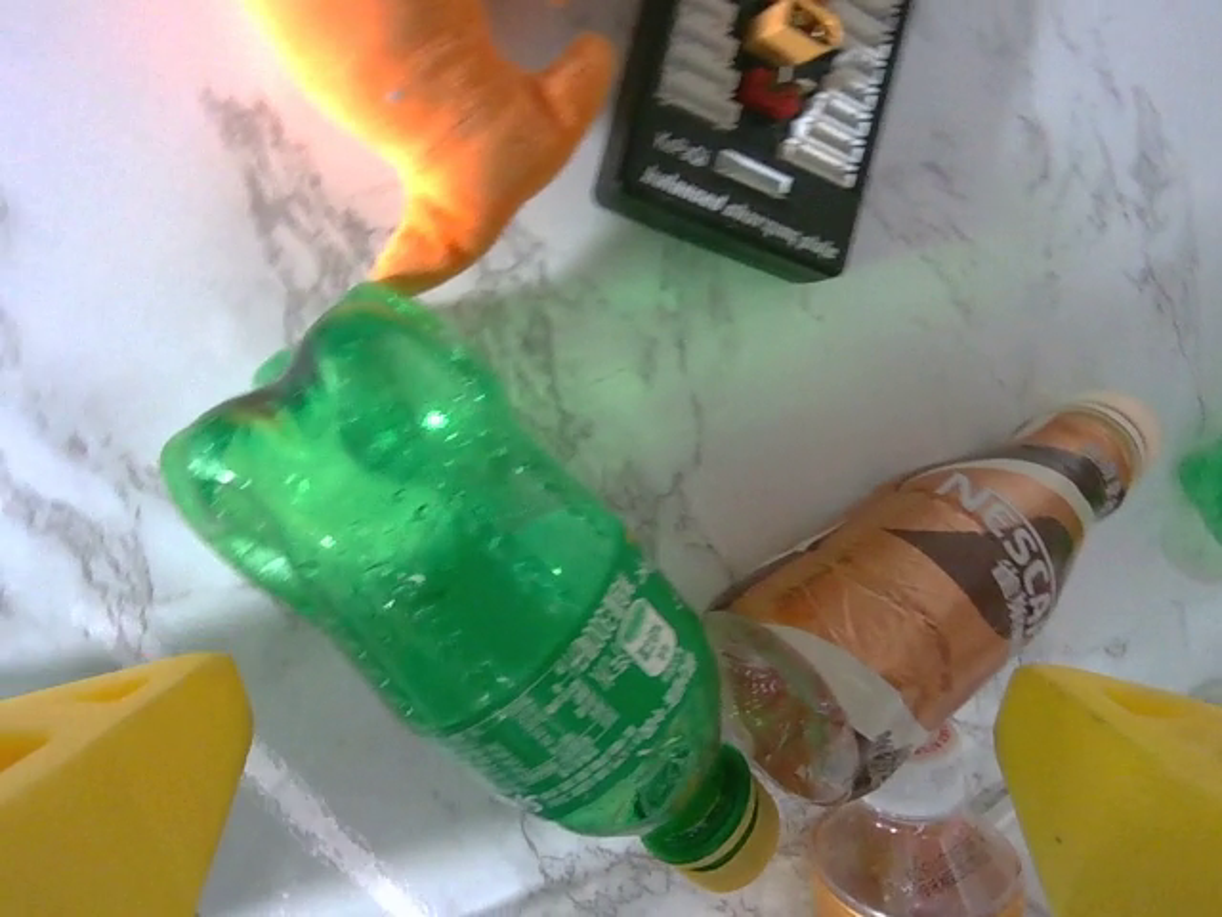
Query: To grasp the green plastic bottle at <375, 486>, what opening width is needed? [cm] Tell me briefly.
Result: roughly 5.3 centimeters
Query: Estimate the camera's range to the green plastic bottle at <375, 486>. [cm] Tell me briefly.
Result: 12.3 centimeters, roughly.
